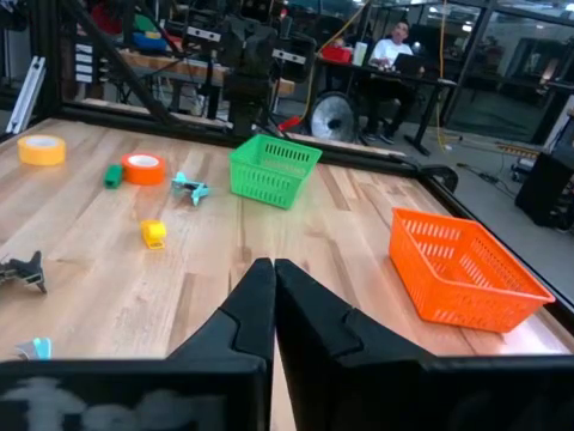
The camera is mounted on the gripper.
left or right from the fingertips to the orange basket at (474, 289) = right
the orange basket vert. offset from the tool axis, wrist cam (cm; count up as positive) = -13
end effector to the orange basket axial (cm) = 21
